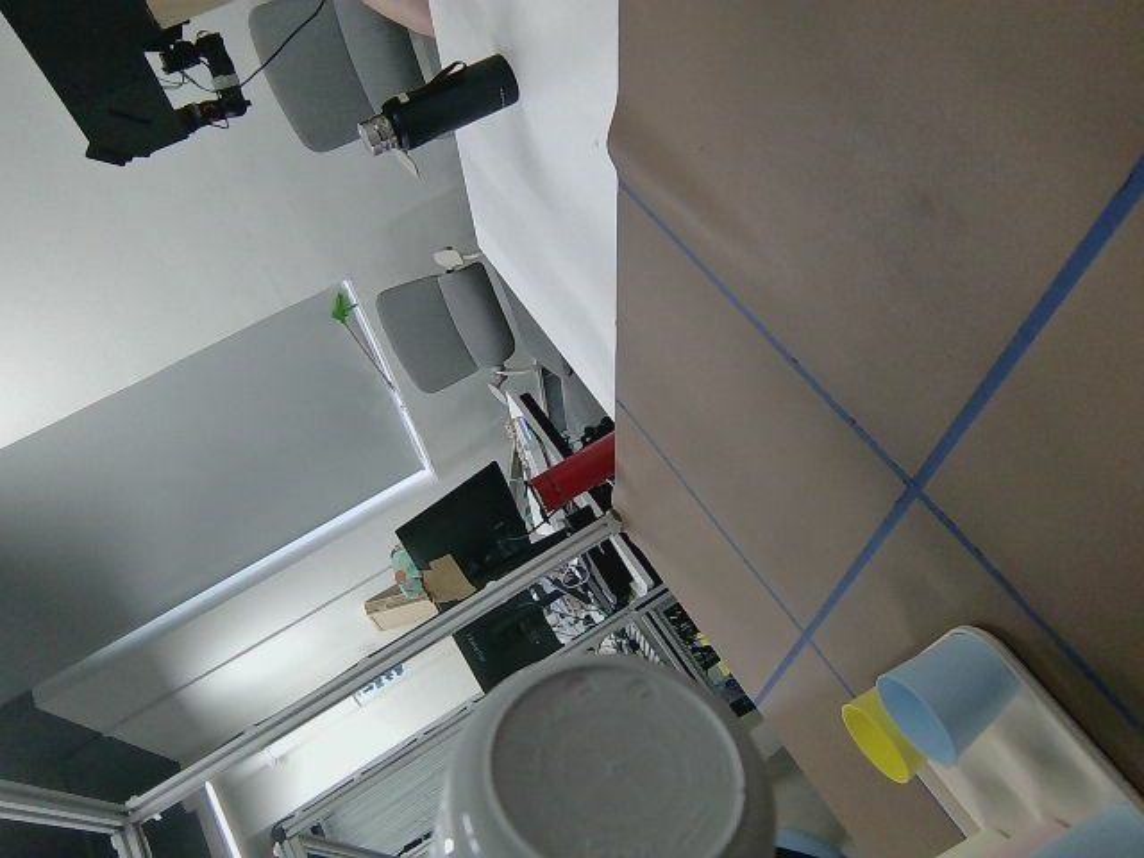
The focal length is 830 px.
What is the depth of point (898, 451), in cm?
62.3
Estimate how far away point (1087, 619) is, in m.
0.530
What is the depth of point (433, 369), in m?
3.163
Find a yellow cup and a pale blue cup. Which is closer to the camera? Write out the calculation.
Yellow cup: at (871, 728), depth ≈ 73.3 cm
Pale blue cup: at (955, 687), depth ≈ 59.9 cm
Depths: 59.9 < 73.3
Closer to the camera: pale blue cup
